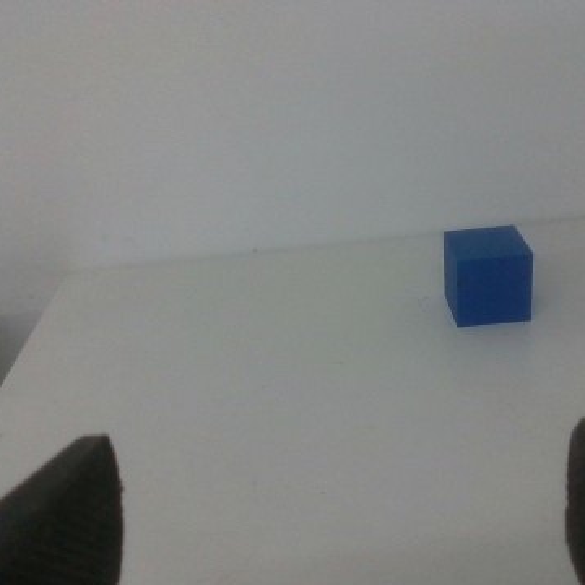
- Test item: indicate whether the blue cube is located left or right of the gripper.
(a) left
(b) right
- b
- if the hand moves 18 cm straight ahead, does it still fall short of the blue cube
(a) No
(b) Yes
- b
